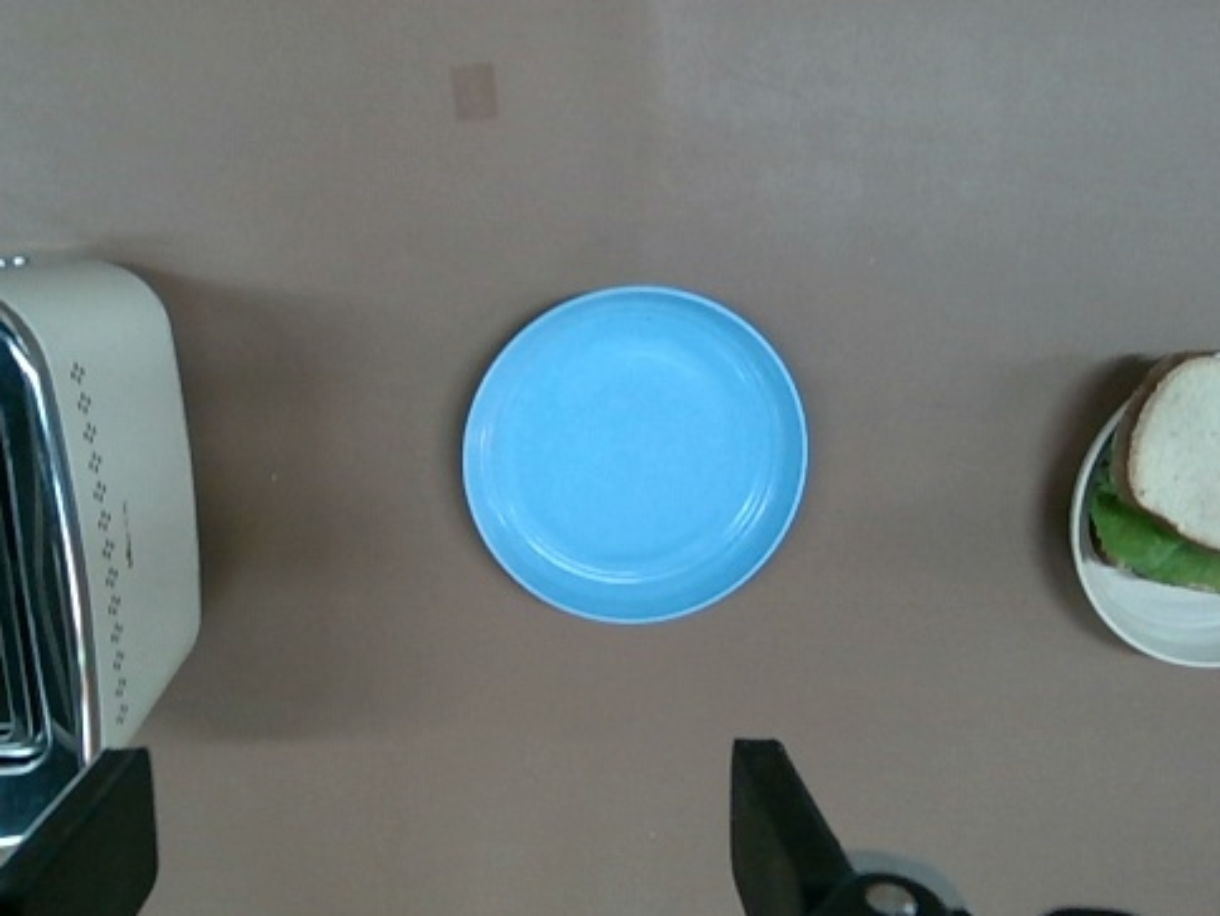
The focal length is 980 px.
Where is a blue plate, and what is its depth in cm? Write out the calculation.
Location: (635, 439)
Edges: (464, 454), (806, 454)
Apparent span = 806 - 464 = 342 px
Real span: about 19.8 cm
Depth = focal length * real span / apparent span = 980 * 19.8 / 342 = 56.7 cm
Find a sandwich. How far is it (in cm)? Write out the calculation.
Location: (1198, 494)
Edges: (1198, 356), (1198, 590)
Apparent span = 590 - 356 = 234 px
Real span: about 14.2 cm
Depth = focal length * real span / apparent span = 980 * 14.2 / 234 = 59.5 cm
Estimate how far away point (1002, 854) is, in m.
0.640
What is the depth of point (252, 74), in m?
0.536
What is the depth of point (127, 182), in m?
0.544
